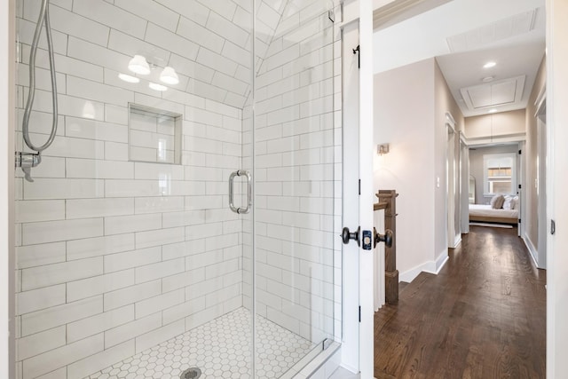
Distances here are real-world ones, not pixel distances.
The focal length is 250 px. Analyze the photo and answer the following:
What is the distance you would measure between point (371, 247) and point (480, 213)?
786 centimetres

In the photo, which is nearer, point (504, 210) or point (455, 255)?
point (455, 255)

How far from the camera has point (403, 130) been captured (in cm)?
354

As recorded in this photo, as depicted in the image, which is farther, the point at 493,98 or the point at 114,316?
the point at 493,98

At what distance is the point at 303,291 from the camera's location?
1820mm

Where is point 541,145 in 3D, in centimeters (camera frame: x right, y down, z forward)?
(332, -57, 328)

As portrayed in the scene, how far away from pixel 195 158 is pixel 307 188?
0.95m

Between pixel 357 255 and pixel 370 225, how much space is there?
1.25ft

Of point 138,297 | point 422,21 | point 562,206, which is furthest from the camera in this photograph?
point 422,21

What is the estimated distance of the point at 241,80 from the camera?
2074 mm

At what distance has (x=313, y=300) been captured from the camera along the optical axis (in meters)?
1.75

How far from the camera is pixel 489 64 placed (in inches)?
139

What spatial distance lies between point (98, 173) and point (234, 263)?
1.22m

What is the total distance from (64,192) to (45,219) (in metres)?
0.17

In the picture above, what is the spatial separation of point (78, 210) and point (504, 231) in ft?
27.3

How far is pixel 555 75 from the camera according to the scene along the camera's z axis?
1191mm

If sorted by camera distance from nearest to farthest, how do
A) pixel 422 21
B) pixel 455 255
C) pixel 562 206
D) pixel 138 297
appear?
pixel 562 206, pixel 138 297, pixel 422 21, pixel 455 255

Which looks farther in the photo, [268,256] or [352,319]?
[268,256]

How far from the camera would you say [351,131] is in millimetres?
1562

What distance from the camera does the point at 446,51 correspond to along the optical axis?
3.16 m

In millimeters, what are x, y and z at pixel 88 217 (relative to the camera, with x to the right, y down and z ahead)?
(-1180, 171, 1535)

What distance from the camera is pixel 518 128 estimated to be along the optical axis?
5625 millimetres

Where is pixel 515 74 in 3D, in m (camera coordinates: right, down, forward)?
(3.47, -1.73, 3.82)
